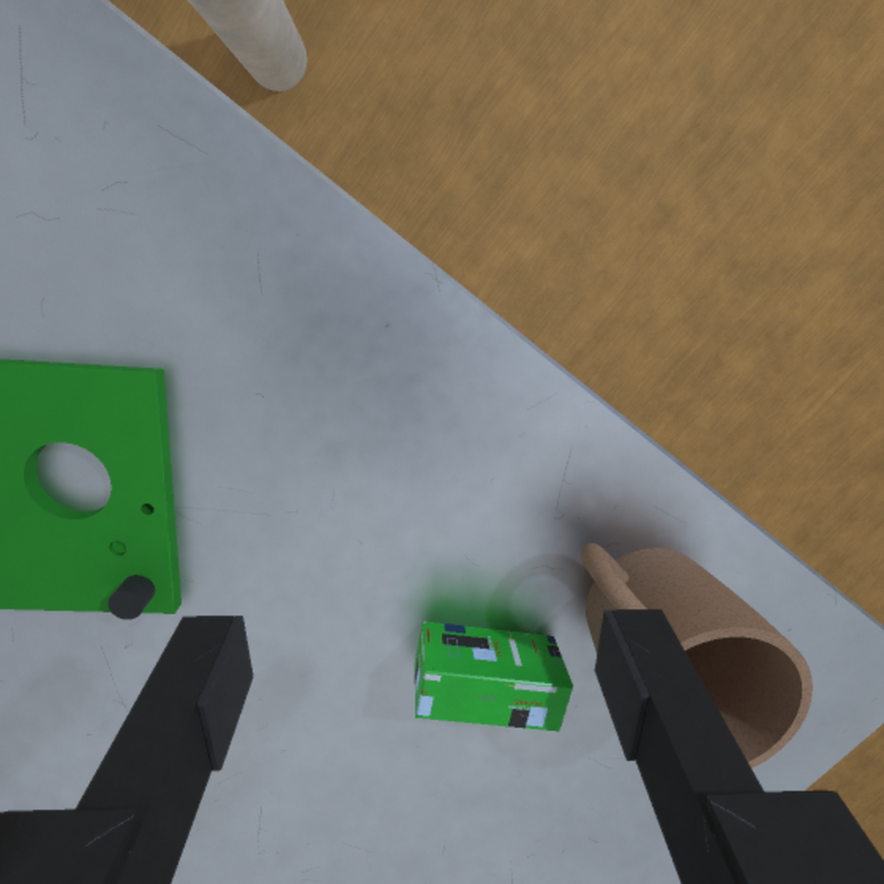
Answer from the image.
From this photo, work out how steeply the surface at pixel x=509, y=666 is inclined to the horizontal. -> 90 degrees
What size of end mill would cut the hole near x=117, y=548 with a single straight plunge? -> 0.8 cm
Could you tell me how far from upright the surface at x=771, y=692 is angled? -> 3 degrees
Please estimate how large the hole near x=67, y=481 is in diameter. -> 3.9 cm
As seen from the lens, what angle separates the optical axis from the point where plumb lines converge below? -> 19 degrees
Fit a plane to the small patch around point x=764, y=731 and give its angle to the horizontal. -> 89 degrees
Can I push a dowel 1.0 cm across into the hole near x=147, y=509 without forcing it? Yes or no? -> no
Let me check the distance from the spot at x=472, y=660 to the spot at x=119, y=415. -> 20.4 cm
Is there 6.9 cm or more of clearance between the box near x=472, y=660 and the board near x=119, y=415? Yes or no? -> yes
